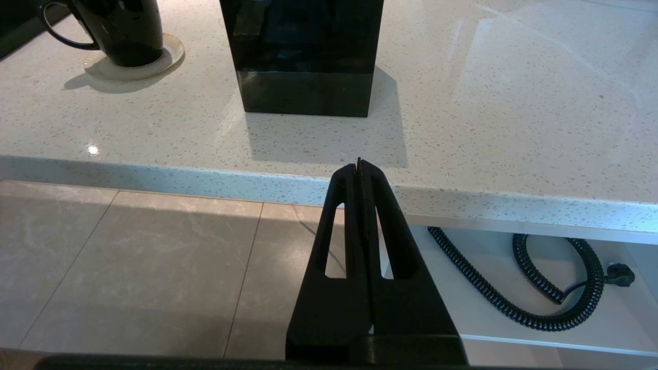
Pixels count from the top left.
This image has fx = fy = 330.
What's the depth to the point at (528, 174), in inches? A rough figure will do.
12
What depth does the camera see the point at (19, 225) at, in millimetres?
1245
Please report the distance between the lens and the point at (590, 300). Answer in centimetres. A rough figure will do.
60
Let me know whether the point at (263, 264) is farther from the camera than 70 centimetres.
yes
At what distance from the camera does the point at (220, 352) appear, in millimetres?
1002
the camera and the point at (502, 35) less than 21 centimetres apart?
no
